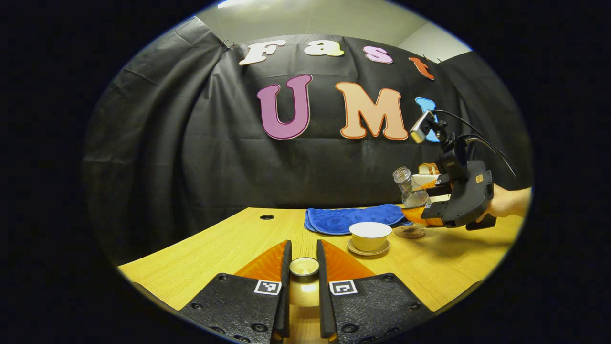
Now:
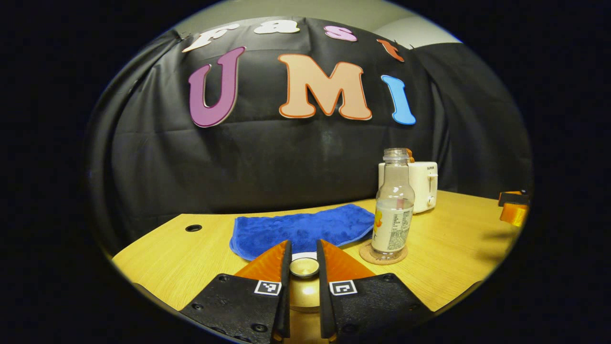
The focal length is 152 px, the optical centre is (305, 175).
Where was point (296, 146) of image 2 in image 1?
[351, 159]
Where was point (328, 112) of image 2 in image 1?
[375, 134]
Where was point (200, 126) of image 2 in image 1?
[274, 138]
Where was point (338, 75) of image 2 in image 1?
[381, 101]
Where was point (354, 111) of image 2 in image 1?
[394, 133]
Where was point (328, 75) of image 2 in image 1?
[374, 102]
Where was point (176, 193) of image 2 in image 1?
[247, 189]
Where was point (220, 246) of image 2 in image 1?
[297, 229]
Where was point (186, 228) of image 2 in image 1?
[260, 217]
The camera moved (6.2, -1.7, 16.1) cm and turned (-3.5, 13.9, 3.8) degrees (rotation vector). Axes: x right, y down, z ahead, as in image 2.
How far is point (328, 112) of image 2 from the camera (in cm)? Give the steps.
In image 1: (375, 134)
Lens distortion: too large to triangulate
Depth ≈ 47.0 cm
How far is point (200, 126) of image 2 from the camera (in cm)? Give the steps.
In image 1: (274, 138)
Lens distortion: too large to triangulate
Depth ≈ 38.9 cm
